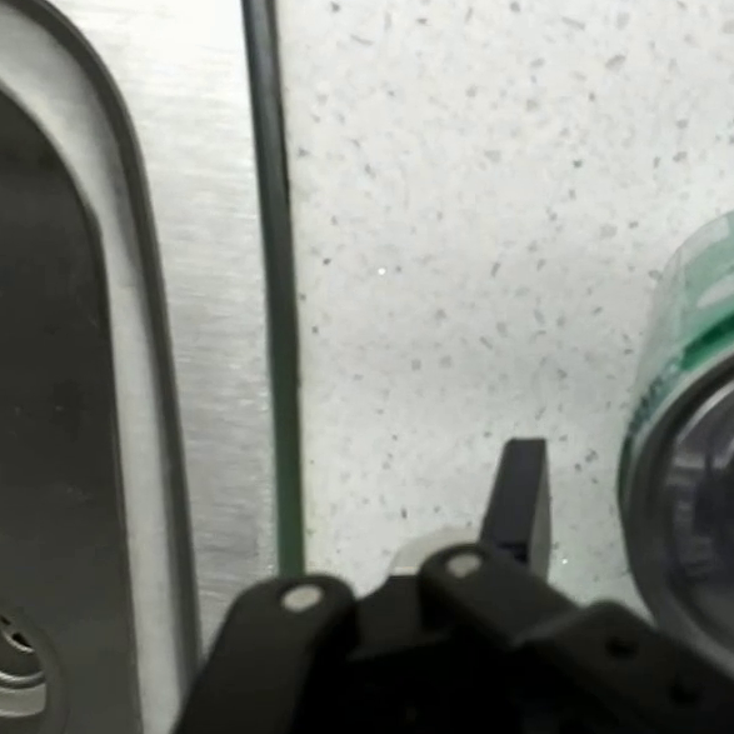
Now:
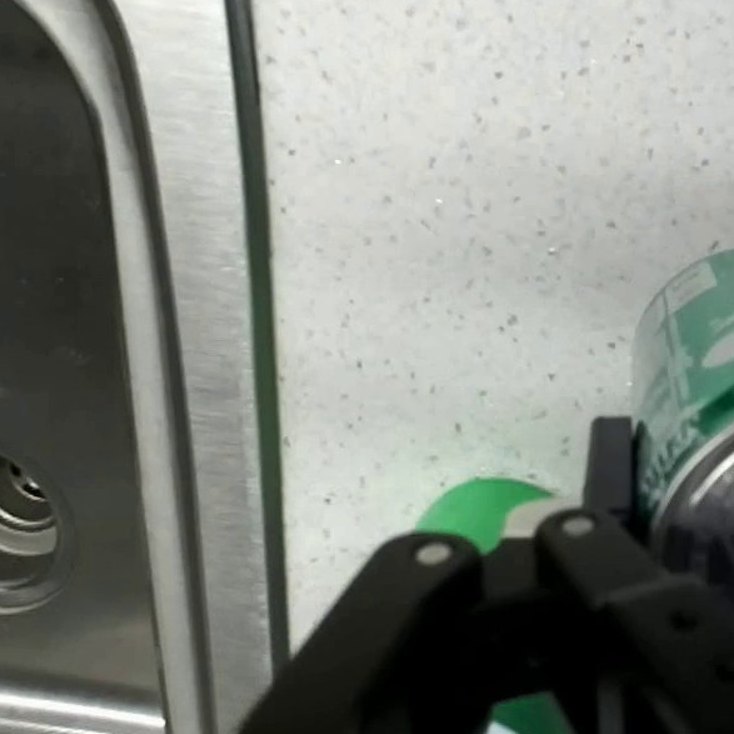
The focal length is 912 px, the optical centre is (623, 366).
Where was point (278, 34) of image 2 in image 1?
[313, 123]
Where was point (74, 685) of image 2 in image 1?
out of view
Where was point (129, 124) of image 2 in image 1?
[134, 233]
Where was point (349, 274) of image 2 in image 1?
[392, 404]
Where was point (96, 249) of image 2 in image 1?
[101, 373]
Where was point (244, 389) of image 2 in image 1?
[264, 546]
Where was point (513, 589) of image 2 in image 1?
on the gripper
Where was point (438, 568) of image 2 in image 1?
on the gripper
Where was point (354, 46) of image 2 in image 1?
[404, 135]
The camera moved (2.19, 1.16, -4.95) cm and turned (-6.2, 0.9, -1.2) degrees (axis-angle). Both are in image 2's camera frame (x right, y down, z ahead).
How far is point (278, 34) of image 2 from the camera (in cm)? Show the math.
Match in image 1: (313, 123)
Lens distortion: small
With the camera's turn undone = (313, 123) rotated by (6.2, -0.9, 1.2) degrees = (292, 5)
Parallax in y = 5 - 34 = -29 px
Pixels from centre = 5 - 366 = -361 px
Depth = (focal length · move down - pixels from centre · move ahead) / parallax = (912 · 1.16 - (-361) · (-4.95)) / (-29) = (1057.92 - 1786.95) / (-29) = -729.03 / (-29) = 25.1 cm
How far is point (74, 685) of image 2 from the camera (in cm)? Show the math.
Match in image 1: out of view, so can't triangulate
Depth by eye ≈ 51.6 cm
